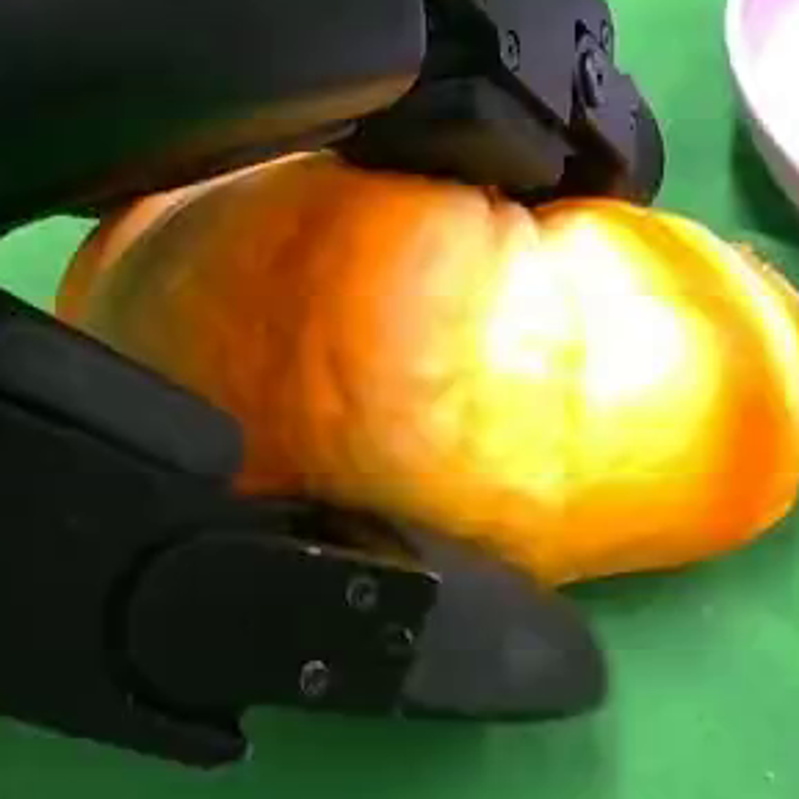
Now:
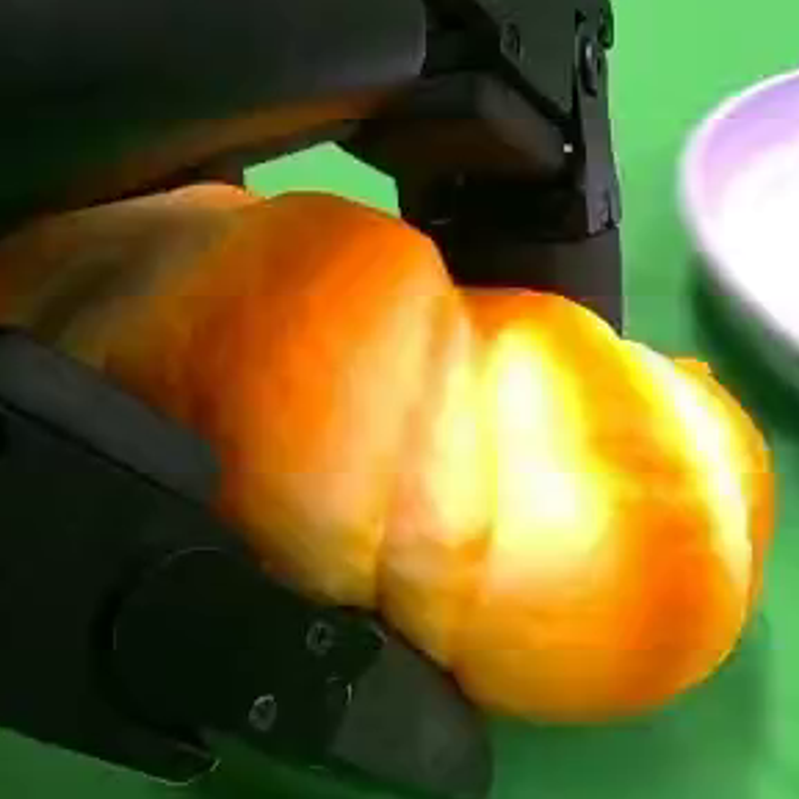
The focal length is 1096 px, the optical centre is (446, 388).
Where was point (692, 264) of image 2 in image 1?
[735, 126]
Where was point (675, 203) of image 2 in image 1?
[706, 51]
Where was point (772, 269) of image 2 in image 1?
out of view
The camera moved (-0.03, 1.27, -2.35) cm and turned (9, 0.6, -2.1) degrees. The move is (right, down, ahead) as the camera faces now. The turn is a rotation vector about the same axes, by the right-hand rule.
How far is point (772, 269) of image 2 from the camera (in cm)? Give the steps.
In image 1: out of view, so can't triangulate
Estimated depth ≈ 24.5 cm
